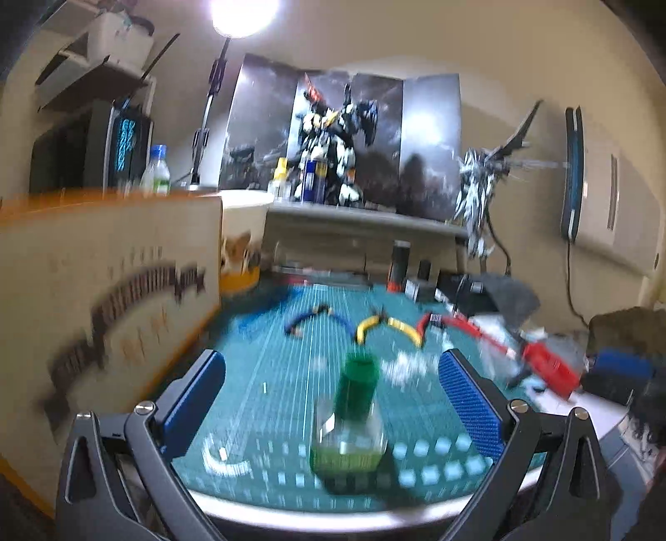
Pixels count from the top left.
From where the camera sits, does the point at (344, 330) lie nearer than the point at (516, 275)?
yes
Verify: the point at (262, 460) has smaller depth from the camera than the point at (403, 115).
yes
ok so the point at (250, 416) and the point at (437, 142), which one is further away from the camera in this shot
the point at (437, 142)
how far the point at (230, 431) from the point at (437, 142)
roughly 25.7 inches
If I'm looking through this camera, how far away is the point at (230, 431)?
roughly 5.9 inches
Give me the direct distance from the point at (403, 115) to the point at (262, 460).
roughly 28.4 inches
